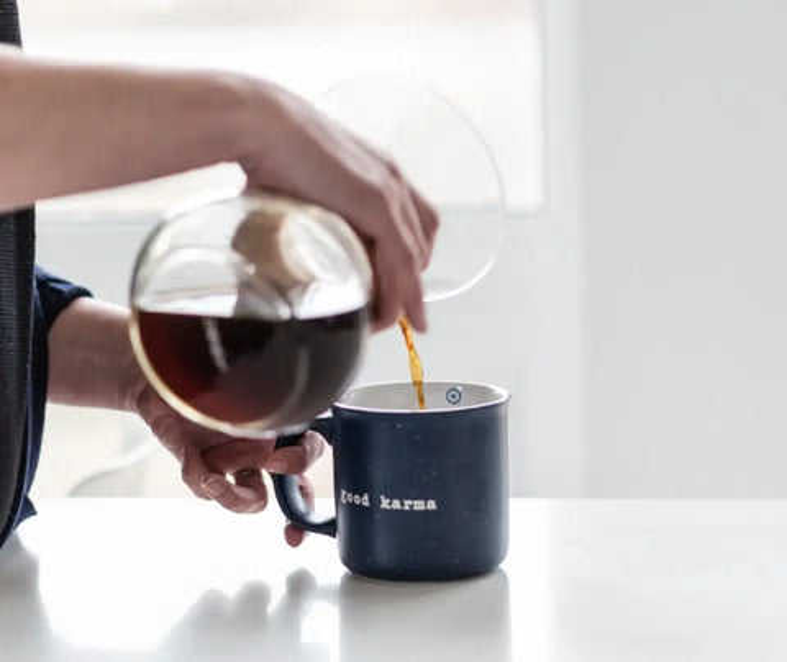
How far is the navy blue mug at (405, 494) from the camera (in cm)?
110.0
